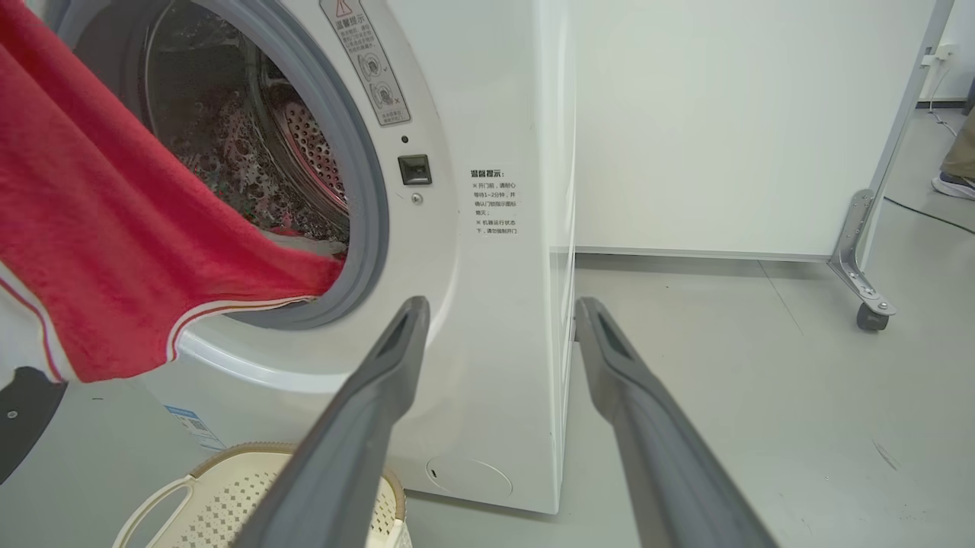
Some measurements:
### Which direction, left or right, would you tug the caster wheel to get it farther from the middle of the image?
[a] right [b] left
[a]

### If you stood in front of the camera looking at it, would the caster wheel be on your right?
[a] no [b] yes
[a]

